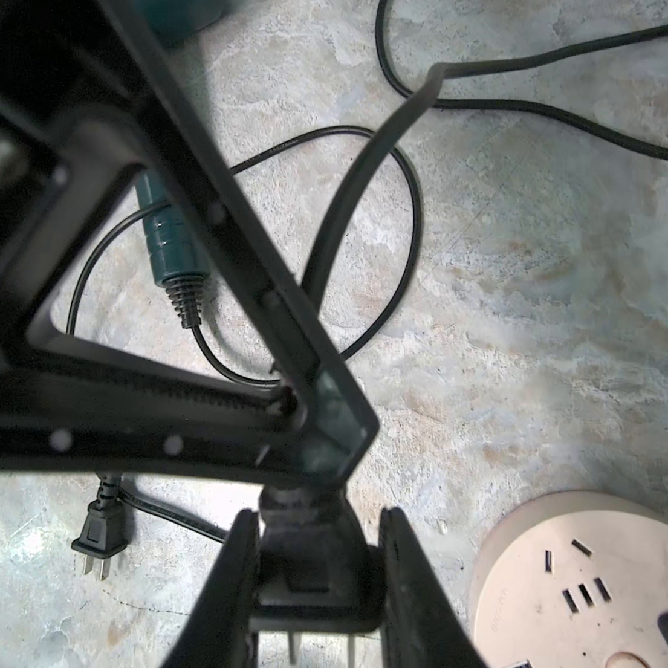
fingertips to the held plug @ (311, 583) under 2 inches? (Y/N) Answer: Y
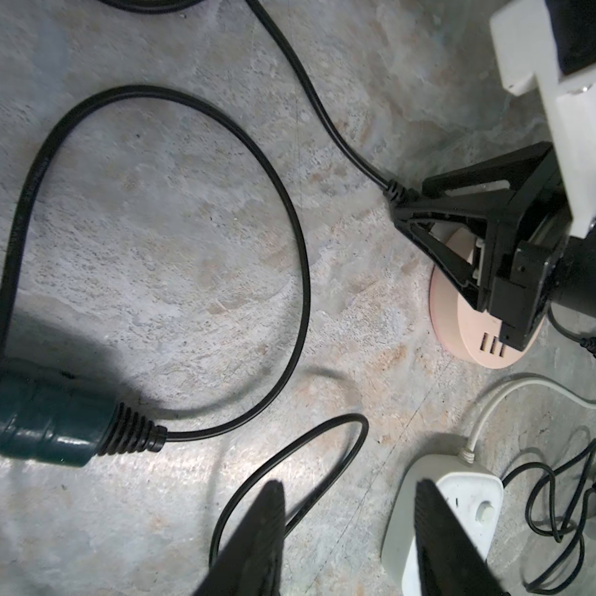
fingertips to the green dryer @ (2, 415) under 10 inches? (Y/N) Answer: Y
